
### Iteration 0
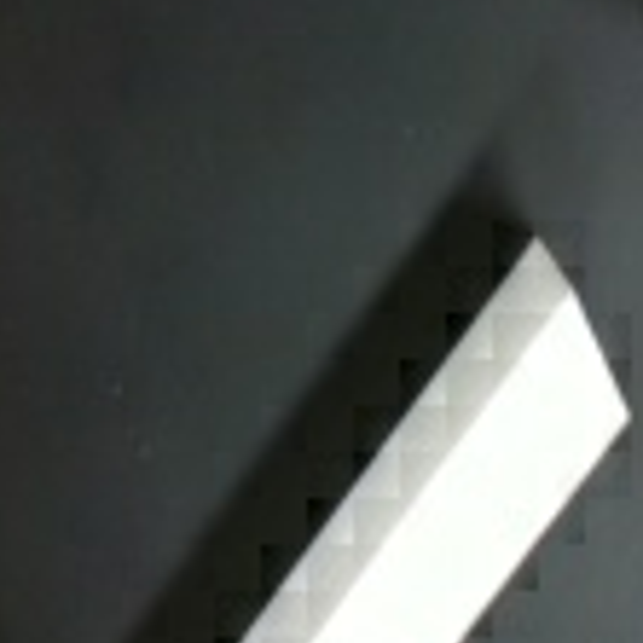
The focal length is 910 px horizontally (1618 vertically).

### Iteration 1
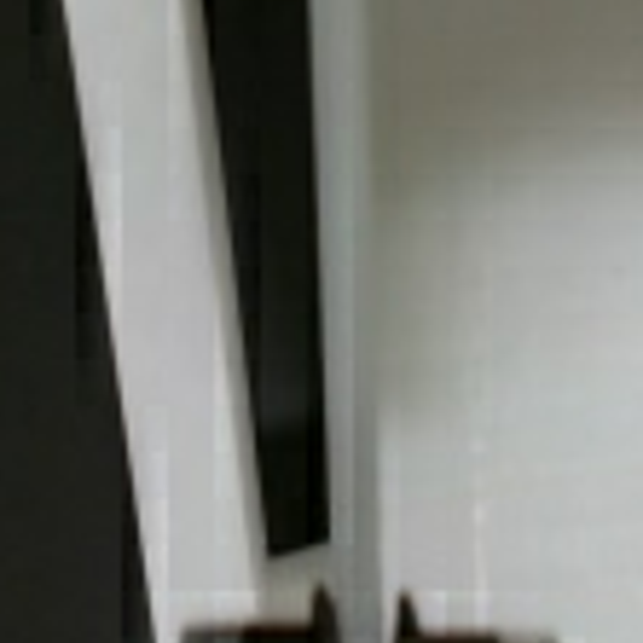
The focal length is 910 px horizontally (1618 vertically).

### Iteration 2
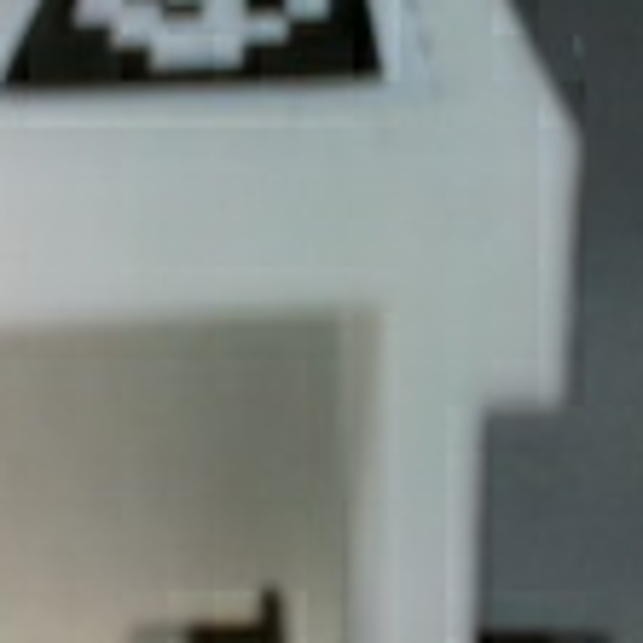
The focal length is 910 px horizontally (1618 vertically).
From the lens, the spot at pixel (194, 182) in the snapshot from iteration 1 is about 173 millimetres away.
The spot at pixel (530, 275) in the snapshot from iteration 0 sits 214 millimetres from the camera.
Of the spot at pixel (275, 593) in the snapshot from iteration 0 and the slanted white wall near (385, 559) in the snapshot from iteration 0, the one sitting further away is the spot at pixel (275, 593) in the snapshot from iteration 0.
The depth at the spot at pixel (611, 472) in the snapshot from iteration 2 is 159 millimetres.
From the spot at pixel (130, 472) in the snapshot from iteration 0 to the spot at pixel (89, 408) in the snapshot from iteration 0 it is 13 millimetres.
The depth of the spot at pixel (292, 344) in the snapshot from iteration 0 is 225 millimetres.
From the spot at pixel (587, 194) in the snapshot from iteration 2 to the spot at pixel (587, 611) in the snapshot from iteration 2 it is 45 millimetres.
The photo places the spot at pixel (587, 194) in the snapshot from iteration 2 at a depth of 146 millimetres.
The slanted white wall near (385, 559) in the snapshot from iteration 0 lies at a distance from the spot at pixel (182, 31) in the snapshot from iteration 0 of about 83 millimetres.
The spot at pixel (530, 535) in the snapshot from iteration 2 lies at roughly 161 millimetres from the camera.
